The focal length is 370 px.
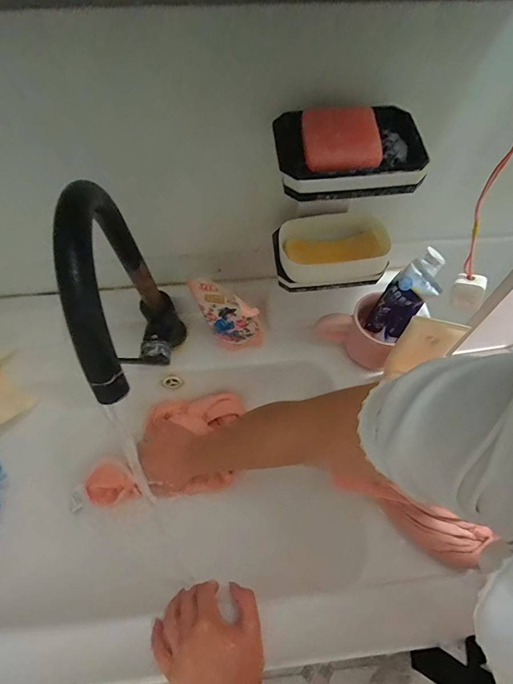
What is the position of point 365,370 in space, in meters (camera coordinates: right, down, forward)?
(0.157, 0.041, 0.537)

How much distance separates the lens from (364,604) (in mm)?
401

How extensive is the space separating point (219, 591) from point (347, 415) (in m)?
0.25

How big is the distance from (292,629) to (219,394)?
0.30 meters

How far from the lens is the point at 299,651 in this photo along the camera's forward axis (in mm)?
380

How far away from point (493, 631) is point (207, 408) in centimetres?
45.2

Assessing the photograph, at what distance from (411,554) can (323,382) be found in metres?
0.23

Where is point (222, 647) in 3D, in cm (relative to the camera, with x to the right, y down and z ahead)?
(-3.2, 28.6, 35.0)

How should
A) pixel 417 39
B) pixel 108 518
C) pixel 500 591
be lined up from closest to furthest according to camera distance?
pixel 500 591
pixel 417 39
pixel 108 518

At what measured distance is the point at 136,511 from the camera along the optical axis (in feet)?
1.73

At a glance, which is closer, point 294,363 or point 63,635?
point 63,635

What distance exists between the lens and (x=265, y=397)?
1.863ft

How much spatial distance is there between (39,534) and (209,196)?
0.48m

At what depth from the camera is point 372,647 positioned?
1.245ft

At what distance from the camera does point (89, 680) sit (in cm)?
36.1

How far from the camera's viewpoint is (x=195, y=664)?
339 millimetres

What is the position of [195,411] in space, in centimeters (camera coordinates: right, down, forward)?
(-9.4, 10.7, 57.9)

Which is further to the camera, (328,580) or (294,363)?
(294,363)

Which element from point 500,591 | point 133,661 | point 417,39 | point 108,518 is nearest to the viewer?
point 500,591

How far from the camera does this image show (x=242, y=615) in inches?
14.72

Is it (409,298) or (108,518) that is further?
(108,518)

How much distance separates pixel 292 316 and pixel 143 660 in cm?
47.9

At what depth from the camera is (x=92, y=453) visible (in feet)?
1.88
